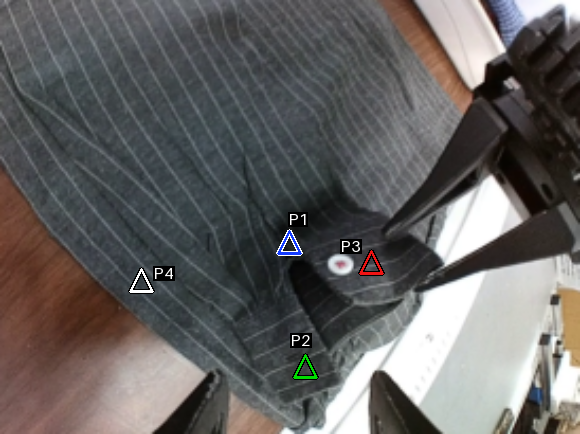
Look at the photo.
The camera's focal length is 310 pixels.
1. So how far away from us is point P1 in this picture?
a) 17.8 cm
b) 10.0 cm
a
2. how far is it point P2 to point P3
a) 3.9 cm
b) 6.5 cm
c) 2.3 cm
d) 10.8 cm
b
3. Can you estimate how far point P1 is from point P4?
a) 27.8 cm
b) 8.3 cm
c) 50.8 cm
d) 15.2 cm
b
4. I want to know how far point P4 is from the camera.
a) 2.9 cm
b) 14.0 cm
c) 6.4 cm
b
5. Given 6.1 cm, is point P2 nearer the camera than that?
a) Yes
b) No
b
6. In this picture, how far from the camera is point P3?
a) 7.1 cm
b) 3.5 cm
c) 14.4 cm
c
